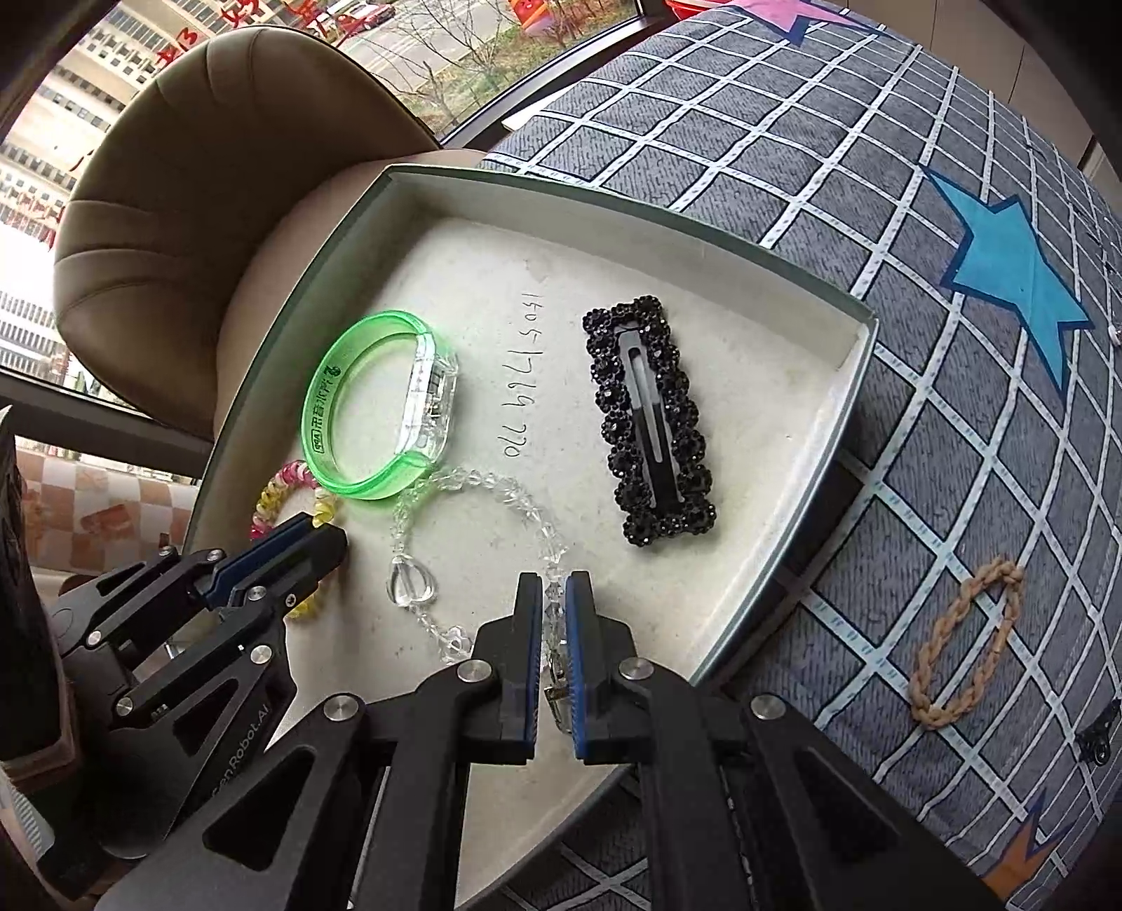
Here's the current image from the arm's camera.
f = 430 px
[request] Give me the width of the black beaded hair clip located at (x=664, y=485), please. Report lengths in millimeters. Just the number.
[reply] 30
[request] Give an estimate of the distance between the grey checked cloth located at (x=800, y=150) and the black beaded hair clip located at (x=664, y=485). Report lengths in millimeters. Just the number.
[reply] 177
